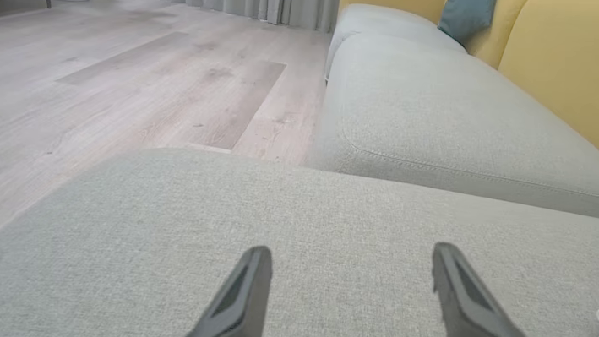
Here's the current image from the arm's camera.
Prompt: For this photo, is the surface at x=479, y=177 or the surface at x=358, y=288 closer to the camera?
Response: surface at x=358, y=288

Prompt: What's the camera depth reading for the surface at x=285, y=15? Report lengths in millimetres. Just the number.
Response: 3644

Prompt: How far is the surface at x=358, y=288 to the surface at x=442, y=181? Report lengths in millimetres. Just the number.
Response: 381

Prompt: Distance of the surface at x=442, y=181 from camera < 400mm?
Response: No.

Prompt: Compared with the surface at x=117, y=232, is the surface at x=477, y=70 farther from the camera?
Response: Yes.

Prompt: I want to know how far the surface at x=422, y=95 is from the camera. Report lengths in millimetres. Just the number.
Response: 816

